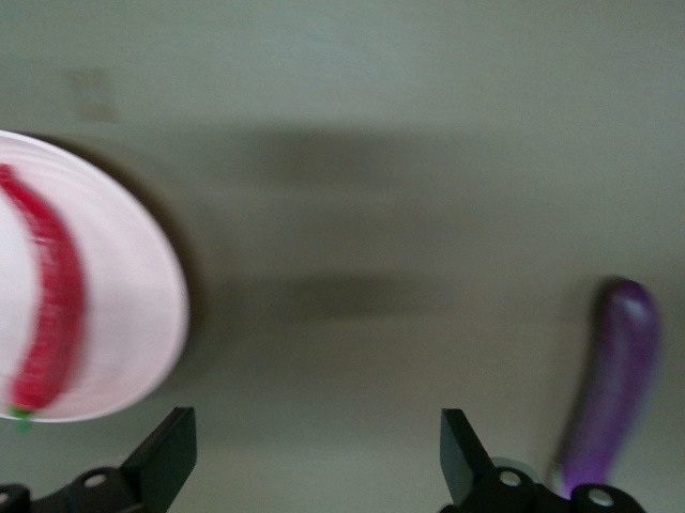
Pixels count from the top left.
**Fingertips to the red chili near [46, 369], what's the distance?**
Around 21.4 cm to the red chili.

